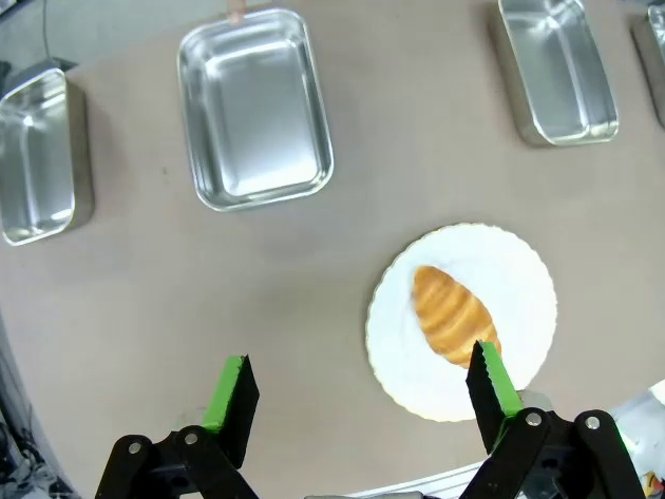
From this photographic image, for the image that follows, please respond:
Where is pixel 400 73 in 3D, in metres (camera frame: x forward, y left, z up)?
(0.377, -0.073, 0.189)

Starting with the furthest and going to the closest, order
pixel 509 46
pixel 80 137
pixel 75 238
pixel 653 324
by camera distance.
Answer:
pixel 653 324
pixel 75 238
pixel 80 137
pixel 509 46

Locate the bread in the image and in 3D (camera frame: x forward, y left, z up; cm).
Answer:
(453,315), at (35.7, -11.8, -6.5)

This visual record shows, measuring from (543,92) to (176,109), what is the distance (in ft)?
1.375

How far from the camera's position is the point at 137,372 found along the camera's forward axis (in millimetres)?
401

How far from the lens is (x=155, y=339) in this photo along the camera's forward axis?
1.305 ft

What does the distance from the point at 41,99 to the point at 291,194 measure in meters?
0.348

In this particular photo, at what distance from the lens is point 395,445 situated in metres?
0.417

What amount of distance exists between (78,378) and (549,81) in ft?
2.283

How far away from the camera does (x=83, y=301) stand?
0.392 meters

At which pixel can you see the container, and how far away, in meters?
(255, 109), 0.375 meters

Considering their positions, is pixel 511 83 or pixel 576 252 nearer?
pixel 511 83

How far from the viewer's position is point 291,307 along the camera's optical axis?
0.398 metres

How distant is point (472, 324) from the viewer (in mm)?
354

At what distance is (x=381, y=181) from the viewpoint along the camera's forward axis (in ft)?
1.273

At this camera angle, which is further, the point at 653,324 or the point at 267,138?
the point at 653,324

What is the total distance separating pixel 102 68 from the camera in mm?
365

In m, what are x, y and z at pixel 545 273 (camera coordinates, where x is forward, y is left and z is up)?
(0.385, -0.239, -0.026)

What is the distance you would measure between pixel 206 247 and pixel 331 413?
0.760ft
